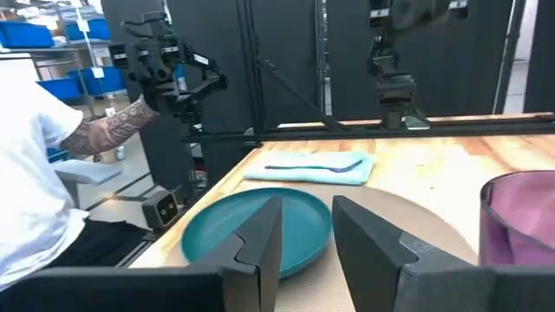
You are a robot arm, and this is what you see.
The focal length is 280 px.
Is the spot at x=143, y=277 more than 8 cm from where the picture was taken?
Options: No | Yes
No
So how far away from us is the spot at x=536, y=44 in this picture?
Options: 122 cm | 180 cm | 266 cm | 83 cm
122 cm
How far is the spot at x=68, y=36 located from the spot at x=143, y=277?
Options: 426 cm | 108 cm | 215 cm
426 cm
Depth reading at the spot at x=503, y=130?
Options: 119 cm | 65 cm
65 cm
